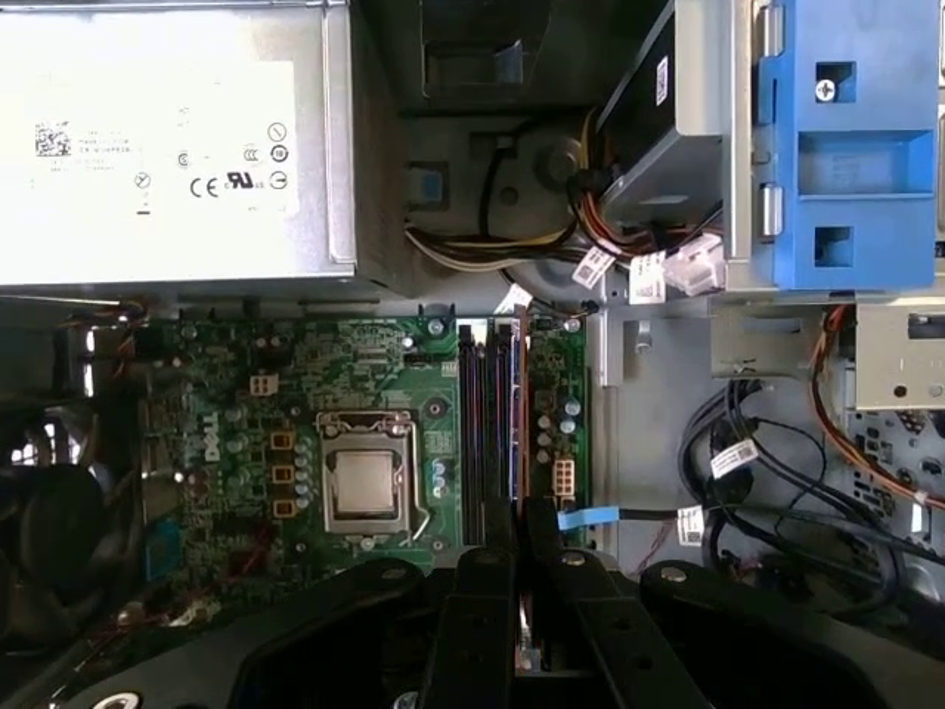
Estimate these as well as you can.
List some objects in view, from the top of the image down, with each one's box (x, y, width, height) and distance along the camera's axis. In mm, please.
- silver optical drive: [0, 0, 415, 298], 165 mm
- silver optical drive: [601, 0, 127, 225], 173 mm
- white cable connector: [663, 232, 62, 65], 192 mm
- green motherboard: [136, 316, 326, 294], 314 mm
- black memory slot: [487, 325, 24, 173], 303 mm
- black memory slot: [458, 326, 26, 219], 303 mm
- black memory slot: [484, 328, 18, 170], 308 mm
- black memory slot: [471, 344, 18, 200], 307 mm
- black cable bundle: [678, 380, 237, 239], 316 mm
- black cooling fan: [0, 417, 140, 236], 219 mm

